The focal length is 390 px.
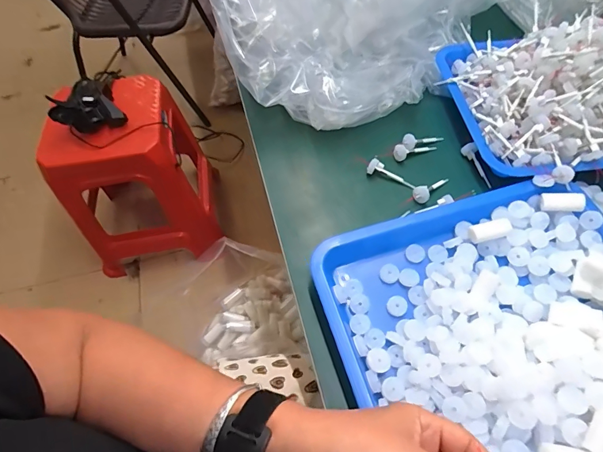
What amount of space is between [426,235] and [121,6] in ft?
4.125

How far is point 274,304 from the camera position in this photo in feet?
2.452

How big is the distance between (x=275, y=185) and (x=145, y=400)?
301 millimetres

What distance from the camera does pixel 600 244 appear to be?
0.411 metres

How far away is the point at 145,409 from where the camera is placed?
10.81 inches

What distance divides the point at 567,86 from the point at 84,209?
1.054 metres

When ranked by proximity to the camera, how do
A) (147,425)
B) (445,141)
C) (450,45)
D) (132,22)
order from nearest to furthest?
(147,425) → (445,141) → (450,45) → (132,22)

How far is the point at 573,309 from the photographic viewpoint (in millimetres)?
367

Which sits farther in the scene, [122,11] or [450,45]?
[122,11]

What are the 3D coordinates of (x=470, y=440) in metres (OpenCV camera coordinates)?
(0.114, 0.145, 0.260)

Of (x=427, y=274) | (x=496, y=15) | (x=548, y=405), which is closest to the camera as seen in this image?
(x=548, y=405)

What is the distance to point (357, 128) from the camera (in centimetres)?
54.0

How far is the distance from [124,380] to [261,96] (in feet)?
1.200

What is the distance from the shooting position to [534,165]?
0.454 meters

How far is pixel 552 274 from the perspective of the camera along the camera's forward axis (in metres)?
0.409

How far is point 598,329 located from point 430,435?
20.6 centimetres

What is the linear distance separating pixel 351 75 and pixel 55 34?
7.281 ft

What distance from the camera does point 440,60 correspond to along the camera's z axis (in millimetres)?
576

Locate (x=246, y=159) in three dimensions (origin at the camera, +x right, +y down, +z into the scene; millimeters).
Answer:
(-223, -270, 1566)

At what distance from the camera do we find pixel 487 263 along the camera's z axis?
412 mm

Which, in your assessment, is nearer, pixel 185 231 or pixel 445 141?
pixel 445 141

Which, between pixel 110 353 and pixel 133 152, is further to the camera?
pixel 133 152

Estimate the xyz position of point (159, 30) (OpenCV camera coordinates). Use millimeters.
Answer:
(-481, -663, 1307)
